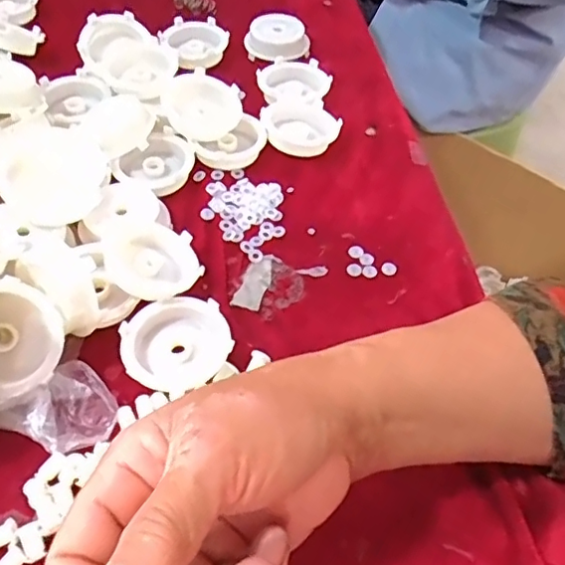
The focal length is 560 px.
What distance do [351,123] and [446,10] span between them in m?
0.404

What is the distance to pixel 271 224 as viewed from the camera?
0.386 m

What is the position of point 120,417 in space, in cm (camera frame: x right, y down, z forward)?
(-8.5, 7.1, 29.5)

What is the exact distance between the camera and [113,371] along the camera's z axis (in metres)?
0.318

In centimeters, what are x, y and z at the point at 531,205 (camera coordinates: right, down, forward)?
(39.3, -12.2, 88.7)

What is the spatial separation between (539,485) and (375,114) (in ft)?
1.001

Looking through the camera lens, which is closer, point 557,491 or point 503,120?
point 557,491

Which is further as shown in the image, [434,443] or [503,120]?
[503,120]

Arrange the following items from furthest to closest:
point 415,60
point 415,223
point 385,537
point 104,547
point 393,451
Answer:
point 415,60 > point 415,223 > point 385,537 > point 393,451 > point 104,547

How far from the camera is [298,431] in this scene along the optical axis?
192mm

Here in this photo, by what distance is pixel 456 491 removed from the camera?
0.277 m

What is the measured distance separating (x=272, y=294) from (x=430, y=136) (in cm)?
56.8

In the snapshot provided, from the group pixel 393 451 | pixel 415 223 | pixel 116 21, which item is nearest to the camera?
pixel 393 451

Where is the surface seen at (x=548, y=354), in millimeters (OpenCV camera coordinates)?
(119, 32, 251)

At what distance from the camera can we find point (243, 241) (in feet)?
1.235

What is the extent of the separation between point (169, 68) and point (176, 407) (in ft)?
1.105

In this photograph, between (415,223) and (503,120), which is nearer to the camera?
(415,223)

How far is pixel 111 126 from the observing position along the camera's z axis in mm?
404

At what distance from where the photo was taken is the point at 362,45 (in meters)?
0.528

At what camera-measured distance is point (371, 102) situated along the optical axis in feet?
1.538

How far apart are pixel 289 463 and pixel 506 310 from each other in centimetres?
14.1

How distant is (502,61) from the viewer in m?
0.745
